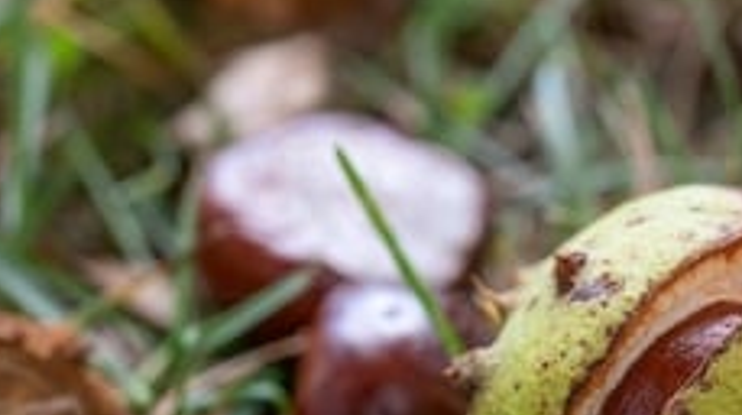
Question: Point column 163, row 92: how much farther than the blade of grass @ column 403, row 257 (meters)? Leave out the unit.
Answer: 0.09

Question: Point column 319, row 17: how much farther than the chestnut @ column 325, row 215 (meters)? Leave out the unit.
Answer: 0.06

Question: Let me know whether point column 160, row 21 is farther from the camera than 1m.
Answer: Nope.

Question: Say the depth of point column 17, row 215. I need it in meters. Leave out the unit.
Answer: 0.35

